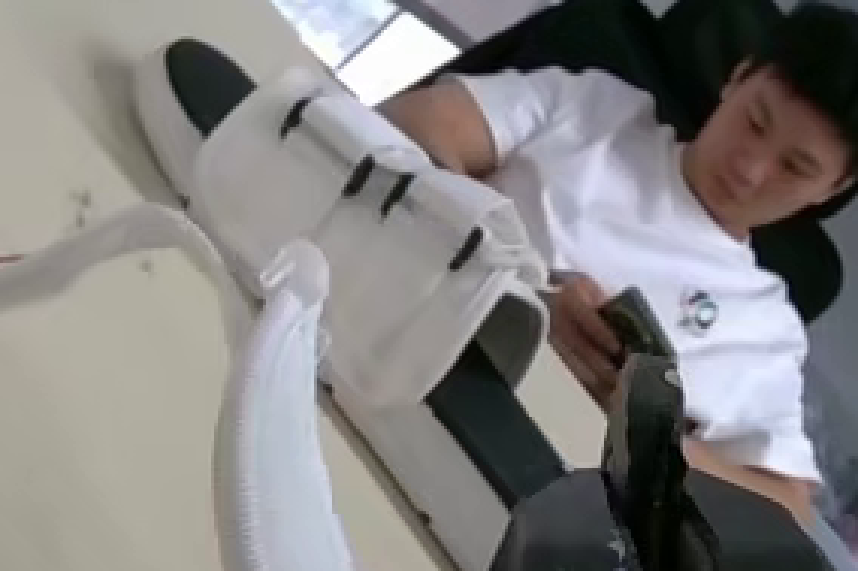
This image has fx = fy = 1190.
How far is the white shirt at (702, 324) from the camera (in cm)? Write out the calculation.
Physical span ≈ 53.5 cm
Endpoints: (519, 73), (815, 478)
Span in the image = sqrt((815 - 519)^2 + (478 - 73)^2) = 502 px
Distance = focal length * physical span / span in the image = 1190 * 53.5 / 502 = 126.8 cm
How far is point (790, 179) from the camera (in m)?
1.236
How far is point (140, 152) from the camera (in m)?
0.381
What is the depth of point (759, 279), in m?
1.316
